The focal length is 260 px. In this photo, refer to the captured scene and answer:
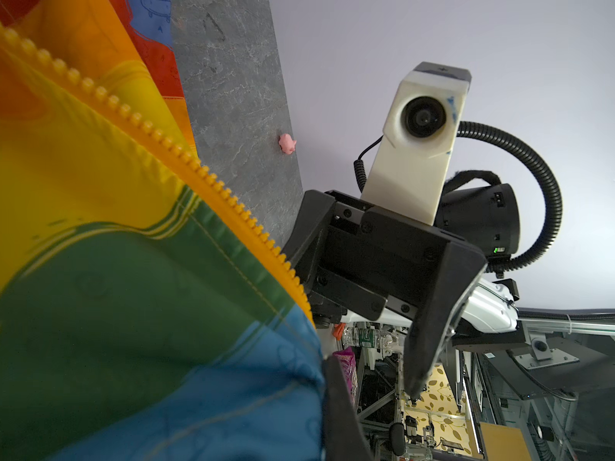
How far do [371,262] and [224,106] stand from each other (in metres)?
0.38

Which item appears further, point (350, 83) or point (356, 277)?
point (350, 83)

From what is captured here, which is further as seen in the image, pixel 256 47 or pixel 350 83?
pixel 350 83

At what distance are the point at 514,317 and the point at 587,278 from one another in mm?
469

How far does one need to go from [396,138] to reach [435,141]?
18 mm

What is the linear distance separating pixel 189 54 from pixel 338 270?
0.36 metres

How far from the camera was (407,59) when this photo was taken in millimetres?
571

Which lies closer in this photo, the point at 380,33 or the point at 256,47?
the point at 256,47

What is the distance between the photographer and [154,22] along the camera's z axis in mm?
291

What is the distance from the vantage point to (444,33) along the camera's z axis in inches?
21.21

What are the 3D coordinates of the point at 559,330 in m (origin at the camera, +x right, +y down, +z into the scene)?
(0.641, 0.239, 0.645)

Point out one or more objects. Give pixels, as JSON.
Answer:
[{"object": "orange-yellow zipper strip", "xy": [164, 139]}, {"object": "fabric", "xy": [141, 319]}]

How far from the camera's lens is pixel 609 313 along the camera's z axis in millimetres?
622

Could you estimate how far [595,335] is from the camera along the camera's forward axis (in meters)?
0.63

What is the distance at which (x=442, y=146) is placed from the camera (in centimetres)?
12.2

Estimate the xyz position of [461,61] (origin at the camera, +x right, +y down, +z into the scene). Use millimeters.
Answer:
(334, -342, 547)

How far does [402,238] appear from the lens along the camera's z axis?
13.8 centimetres

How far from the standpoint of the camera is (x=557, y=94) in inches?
20.38
